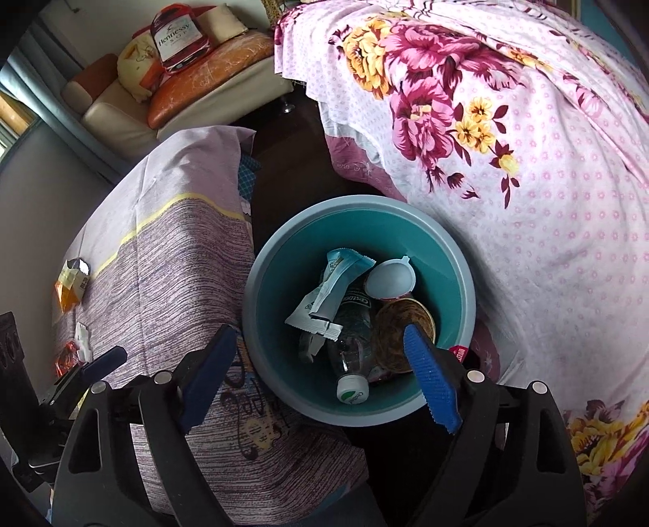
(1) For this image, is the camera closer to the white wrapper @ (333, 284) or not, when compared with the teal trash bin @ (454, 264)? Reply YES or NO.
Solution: NO
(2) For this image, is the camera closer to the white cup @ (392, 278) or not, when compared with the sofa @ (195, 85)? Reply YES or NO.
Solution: YES
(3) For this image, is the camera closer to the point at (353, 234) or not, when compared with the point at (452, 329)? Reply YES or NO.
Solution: NO
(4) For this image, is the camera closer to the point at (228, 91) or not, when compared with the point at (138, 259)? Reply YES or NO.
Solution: NO
